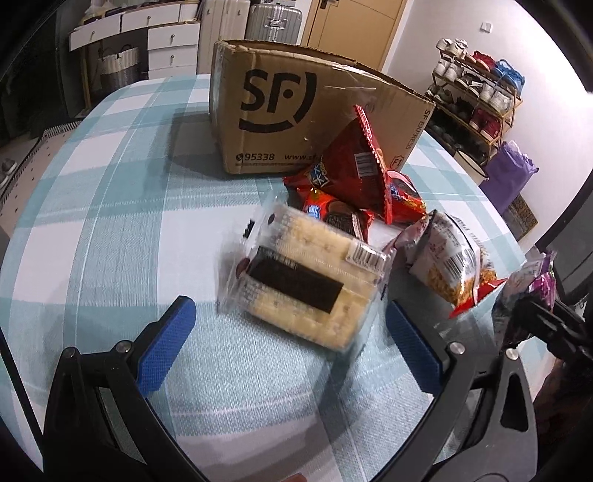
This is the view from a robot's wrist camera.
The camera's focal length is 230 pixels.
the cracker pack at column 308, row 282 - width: 3.4 in
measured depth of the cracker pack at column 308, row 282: 4.7 in
